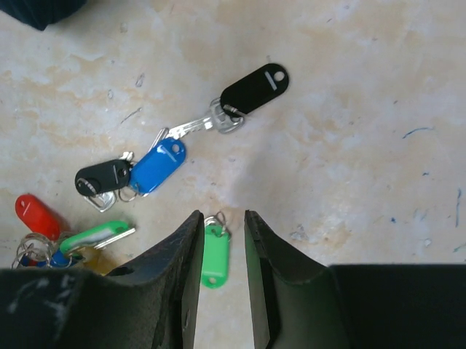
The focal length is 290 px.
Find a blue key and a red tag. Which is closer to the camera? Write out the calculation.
Blue key: pixel (167, 155), depth ≈ 20.1 cm
Red tag: pixel (33, 212), depth ≈ 22.3 cm
Compare the depths: 20.1 < 22.3
Closer to the camera: blue key
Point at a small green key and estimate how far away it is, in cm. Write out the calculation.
Position in the image: (214, 273)
Edges: (213, 288), (218, 220)
Size in pixels = √((218 − 213)² + (288 − 220)²) = 68 px
Actual size ≈ 5.2 cm
Depth = focal length × actual size ÷ size in pixels = 290 × 5.2 ÷ 68 = 22.2 cm
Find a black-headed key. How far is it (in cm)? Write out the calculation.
Position in the image: (109, 176)
Edges: (100, 164), (107, 191)
Size in pixels = √((107 − 100)² + (191 − 164)²) = 28 px
Actual size ≈ 2.1 cm
Depth = focal length × actual size ÷ size in pixels = 290 × 2.1 ÷ 28 = 21.8 cm
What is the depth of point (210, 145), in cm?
19.9
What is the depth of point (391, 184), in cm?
18.4
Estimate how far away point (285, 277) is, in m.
0.07
